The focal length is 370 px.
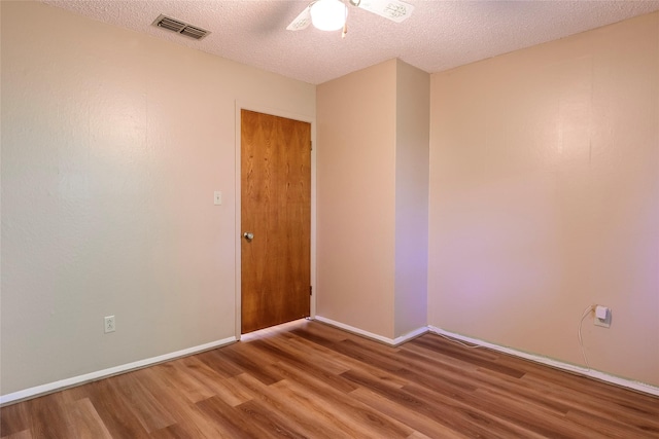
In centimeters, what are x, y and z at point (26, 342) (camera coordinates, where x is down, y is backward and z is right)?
(75, -226, -184)

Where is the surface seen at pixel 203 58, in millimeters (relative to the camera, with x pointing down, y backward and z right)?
(-1290, -2973, -1006)

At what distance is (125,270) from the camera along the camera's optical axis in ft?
8.63

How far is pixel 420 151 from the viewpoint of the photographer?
3375 millimetres

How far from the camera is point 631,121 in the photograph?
2416 millimetres

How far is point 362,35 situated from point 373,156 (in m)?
0.99

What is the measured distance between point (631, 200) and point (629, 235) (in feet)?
0.75

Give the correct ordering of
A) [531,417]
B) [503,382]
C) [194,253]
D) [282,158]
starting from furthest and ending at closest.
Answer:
[282,158] → [194,253] → [503,382] → [531,417]

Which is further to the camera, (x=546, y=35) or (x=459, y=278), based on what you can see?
(x=459, y=278)

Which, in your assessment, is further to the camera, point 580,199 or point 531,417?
point 580,199

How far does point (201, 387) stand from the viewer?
243 cm

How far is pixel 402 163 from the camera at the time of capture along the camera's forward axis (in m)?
3.17

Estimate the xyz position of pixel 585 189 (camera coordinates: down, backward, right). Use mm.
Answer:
(-209, -2604, 1788)

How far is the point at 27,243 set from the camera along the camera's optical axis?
225 centimetres

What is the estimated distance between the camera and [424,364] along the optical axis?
9.19 ft

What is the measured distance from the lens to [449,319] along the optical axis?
133 inches

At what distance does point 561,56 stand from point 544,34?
21 cm

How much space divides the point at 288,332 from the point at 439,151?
218 centimetres

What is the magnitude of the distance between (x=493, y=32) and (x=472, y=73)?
0.59 meters

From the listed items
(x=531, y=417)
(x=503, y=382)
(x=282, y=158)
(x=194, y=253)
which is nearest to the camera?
(x=531, y=417)

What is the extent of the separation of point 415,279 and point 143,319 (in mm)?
2252

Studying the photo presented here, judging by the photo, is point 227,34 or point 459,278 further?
point 459,278

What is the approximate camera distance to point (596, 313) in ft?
8.37
